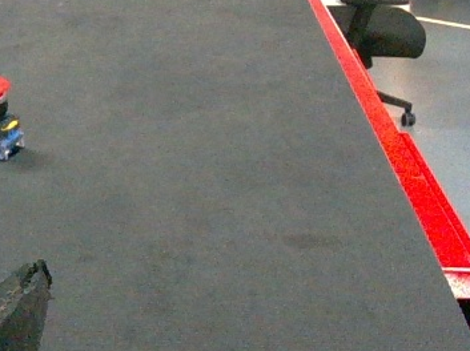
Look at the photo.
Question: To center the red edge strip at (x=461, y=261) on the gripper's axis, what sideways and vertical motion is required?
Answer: right 18.8 cm; down 21.8 cm

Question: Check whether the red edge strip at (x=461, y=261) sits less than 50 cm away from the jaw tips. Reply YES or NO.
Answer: YES

